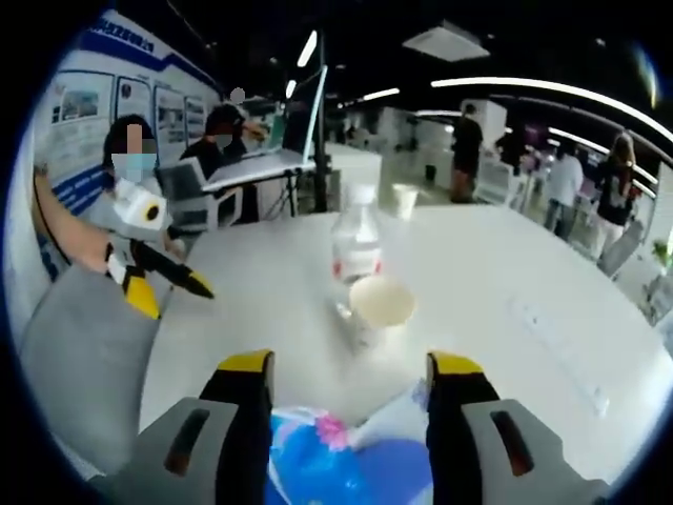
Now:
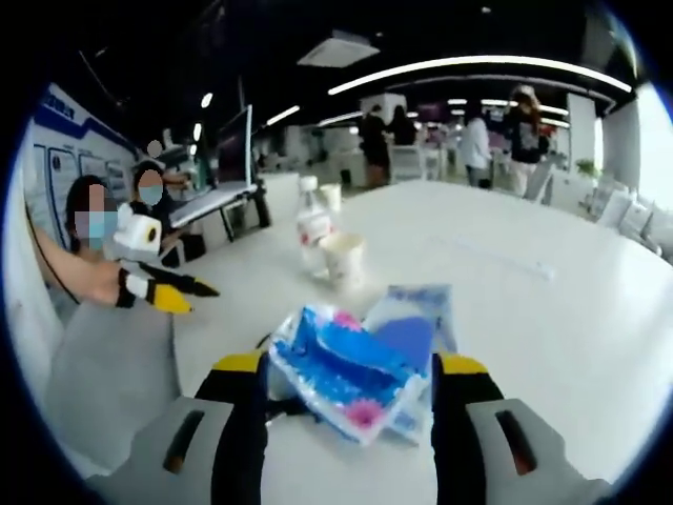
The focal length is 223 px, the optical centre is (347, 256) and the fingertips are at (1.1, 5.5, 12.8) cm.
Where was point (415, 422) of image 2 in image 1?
out of view
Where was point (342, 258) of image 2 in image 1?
[371, 328]
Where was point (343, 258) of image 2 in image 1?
[372, 329]
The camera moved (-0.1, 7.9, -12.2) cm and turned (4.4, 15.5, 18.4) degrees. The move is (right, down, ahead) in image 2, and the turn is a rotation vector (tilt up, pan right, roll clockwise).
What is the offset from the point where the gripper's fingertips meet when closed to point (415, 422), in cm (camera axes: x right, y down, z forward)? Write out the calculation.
In image 1: out of view, so can't triangulate
Estimated depth ≈ 15.3 cm
Right of the camera ≈ 6.2 cm
Down from the camera ≈ 14.9 cm
From the fingertips = (right, down, depth) − fingertips = (6.2, 14.9, 15.3) − (1.1, 5.5, 12.8) = (5.1, 9.4, 2.5) cm
Would the fingertips close on that exact spot? no
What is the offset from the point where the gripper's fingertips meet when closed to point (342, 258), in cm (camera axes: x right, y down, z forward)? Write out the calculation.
In image 1: (371, 328)
Lens distortion: small
Corrected for the turn = (371, 328) rotated by (-4.4, -15.5, -18.4) degrees = (336, 345)
Disparity in y = 345 − 258 = 87 px
Pixels from centre = 345 − 256 = 89 px
Depth = (focal length × move down − pixels from centre × move ahead) ÷ disparity = (223 × 7.9 − 89 × (-12.2)) ÷ 87 = (1761.7 − (-1085.8)) ÷ 87 = 2847.5 ÷ 87 = 32.7 cm
Right of the camera = (x − centre x) × depth ÷ focal length = (342 − 347) × 32.7 ÷ 223 = -0.7 cm
Down from the camera = (y − centre y) × depth ÷ focal length = (258 − 256) × 32.7 ÷ 223 = 0.3 cm
From the fingertips = (right, down, depth) − fingertips = (-0.7, 0.3, 32.7) − (1.1, 5.5, 12.8) = (-1.8, -5.2, 19.9) cm
Would the fingertips close on that exact spot? no
